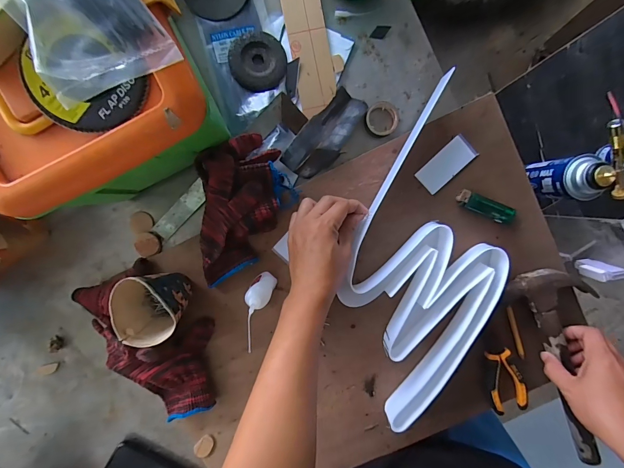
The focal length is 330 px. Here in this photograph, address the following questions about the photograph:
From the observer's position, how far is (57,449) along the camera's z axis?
50.7 centimetres

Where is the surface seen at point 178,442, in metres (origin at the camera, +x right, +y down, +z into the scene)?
(-0.206, 0.322, 0.502)

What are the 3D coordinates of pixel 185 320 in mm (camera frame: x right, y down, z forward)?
(-174, 119, 449)

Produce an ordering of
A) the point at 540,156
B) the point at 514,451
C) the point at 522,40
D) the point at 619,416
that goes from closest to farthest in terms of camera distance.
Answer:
the point at 619,416
the point at 514,451
the point at 540,156
the point at 522,40

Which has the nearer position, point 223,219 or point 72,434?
point 223,219

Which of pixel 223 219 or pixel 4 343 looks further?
pixel 4 343

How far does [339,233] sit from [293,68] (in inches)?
9.27

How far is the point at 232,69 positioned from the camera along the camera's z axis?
43.2 centimetres

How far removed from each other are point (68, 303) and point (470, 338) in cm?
57.6

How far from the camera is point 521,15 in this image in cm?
112.6

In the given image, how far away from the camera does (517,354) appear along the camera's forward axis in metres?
0.472

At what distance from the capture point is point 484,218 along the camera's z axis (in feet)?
1.479

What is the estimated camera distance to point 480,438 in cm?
52.4

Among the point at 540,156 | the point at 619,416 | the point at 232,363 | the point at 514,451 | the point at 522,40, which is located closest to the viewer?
the point at 619,416

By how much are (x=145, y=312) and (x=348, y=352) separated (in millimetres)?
283

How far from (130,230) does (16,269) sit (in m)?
0.181

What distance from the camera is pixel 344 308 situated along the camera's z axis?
0.467 meters

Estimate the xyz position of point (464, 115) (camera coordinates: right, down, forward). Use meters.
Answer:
(0.206, -0.160, 0.439)

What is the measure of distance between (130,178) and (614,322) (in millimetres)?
1673

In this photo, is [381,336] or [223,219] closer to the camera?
[223,219]

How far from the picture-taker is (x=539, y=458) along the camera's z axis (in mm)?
786

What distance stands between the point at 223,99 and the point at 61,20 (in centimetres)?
20.9

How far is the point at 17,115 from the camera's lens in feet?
0.890
